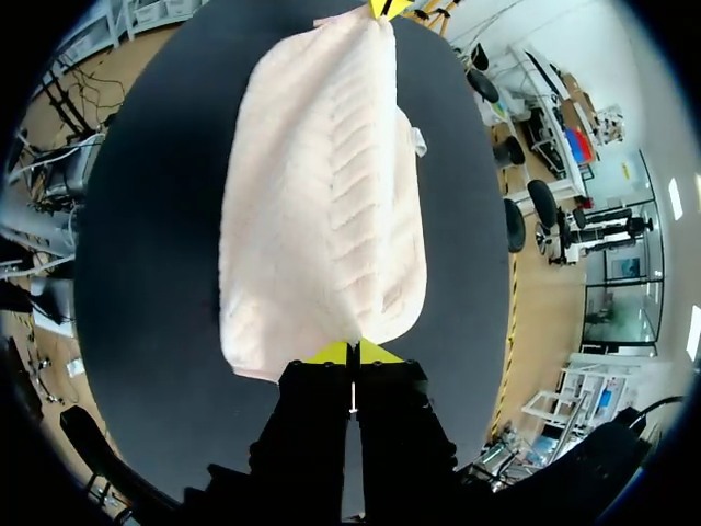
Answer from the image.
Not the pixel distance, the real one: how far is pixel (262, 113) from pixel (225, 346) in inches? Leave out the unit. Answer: 9.7
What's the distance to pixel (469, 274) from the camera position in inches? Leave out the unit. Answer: 12.5
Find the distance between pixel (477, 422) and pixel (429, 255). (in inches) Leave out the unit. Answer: 13.3
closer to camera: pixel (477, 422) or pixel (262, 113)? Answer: pixel (262, 113)
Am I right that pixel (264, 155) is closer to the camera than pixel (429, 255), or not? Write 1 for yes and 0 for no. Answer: 1
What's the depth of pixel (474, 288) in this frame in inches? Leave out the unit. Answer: 12.6
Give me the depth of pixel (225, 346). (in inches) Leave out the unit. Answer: 7.1
